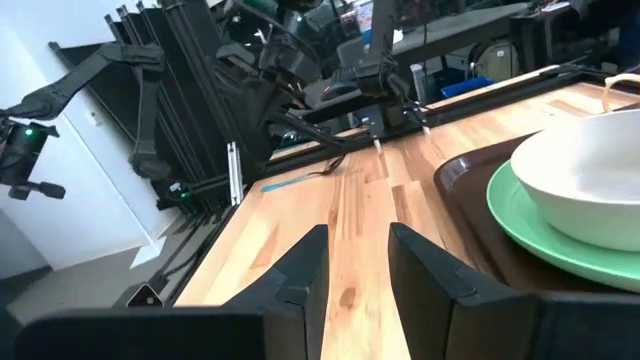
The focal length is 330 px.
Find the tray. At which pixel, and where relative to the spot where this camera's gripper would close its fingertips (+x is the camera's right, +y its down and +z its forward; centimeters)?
(470,216), offset (16.2, 2.4, 27.2)

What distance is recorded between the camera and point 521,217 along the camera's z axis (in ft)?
1.068

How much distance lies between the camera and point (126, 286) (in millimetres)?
2344

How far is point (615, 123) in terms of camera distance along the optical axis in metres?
0.324

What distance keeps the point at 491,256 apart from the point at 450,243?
0.167 feet

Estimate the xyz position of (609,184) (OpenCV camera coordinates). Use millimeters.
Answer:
(291, 4, 327)

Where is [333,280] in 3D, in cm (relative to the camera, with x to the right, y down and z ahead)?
(1.0, 11.5, 37.4)

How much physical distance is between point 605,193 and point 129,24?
9.321 ft

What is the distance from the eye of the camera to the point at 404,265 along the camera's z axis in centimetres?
8.4

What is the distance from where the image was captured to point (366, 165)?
64.5 centimetres

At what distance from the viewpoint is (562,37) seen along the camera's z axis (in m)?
2.547

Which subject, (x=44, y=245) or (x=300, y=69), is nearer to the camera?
(x=300, y=69)

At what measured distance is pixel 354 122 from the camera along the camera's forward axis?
0.909 meters

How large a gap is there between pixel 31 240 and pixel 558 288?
3.743 metres

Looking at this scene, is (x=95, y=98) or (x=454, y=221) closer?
(x=454, y=221)

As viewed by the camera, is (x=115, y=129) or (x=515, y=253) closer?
(x=515, y=253)

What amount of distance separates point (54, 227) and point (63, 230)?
0.073 metres

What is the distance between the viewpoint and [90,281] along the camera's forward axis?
262.6 centimetres

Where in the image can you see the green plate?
(529, 240)

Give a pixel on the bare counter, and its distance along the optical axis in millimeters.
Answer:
(349, 190), 571 millimeters
